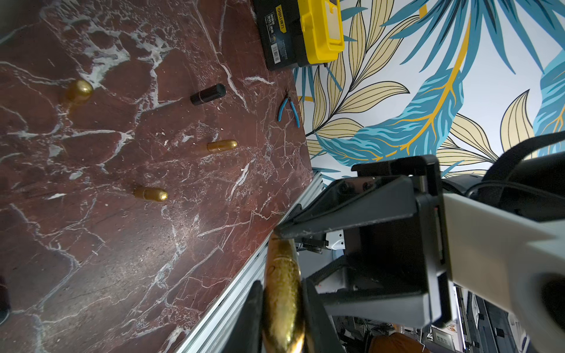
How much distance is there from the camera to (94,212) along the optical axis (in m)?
0.259

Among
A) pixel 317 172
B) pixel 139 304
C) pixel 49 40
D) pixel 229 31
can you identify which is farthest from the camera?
pixel 317 172

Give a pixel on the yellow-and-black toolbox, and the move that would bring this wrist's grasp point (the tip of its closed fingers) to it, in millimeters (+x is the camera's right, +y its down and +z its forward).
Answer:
(320, 30), offset (89, -360, 356)

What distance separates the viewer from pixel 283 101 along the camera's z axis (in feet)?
2.064

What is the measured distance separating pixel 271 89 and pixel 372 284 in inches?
21.51

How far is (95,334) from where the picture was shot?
0.848ft

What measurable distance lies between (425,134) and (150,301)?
77.4 cm

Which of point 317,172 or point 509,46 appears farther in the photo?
point 317,172

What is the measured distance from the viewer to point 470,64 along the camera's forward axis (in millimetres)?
494

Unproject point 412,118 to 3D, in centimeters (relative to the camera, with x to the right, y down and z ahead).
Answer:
(39.9, -16.5, 60.5)

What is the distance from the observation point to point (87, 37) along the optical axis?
0.253m

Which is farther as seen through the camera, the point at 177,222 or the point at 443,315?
the point at 177,222

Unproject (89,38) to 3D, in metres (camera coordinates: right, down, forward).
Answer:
(-0.249, -0.167, 0.255)

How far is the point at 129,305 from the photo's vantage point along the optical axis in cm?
29.0

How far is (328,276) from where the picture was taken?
143 mm

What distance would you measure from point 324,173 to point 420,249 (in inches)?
29.34

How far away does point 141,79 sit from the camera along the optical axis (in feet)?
0.998

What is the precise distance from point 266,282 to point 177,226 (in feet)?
1.030
